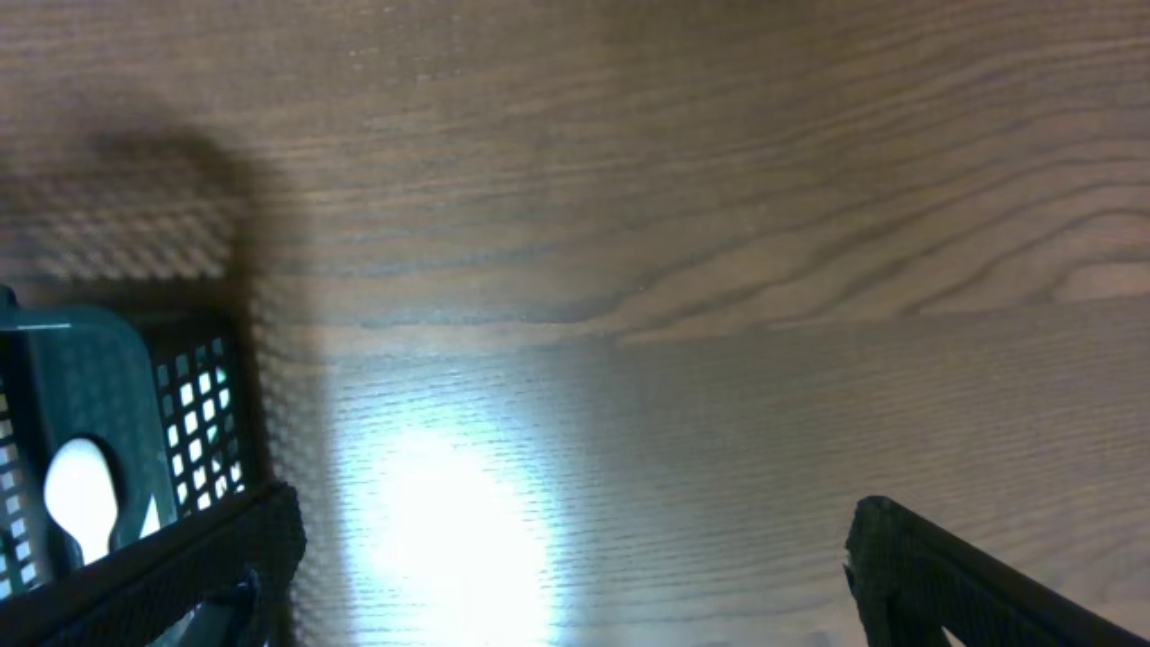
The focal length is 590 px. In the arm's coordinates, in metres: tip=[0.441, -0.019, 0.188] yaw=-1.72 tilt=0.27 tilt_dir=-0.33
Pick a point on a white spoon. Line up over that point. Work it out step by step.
White spoon: at (78, 482)
Where the gripper would land: (552, 327)
Gap right in the image ≈ -0.238 m
Gap up in the image ≈ -0.076 m
Image right, in the arm's axes = (cos(yaw), sin(yaw)) = (cos(-1.72), sin(-1.72)) = (-0.149, -0.989)
Image up, in the arm's axes = (-sin(yaw), cos(yaw)) = (0.989, -0.149)
Move = gap right × image right + gap up × image up = -0.238 × (-0.149, -0.989) + (-0.076) × (0.989, -0.149) = (-0.040, 0.247) m
Target = tip + move = (0.441, -0.019) + (-0.040, 0.247) = (0.401, 0.228) m
Distance to move = √((-0.040)² + 0.247²) = 0.250 m
Lined up before moving (within 0.02 m)? 0.250 ≥ 0.02, so no
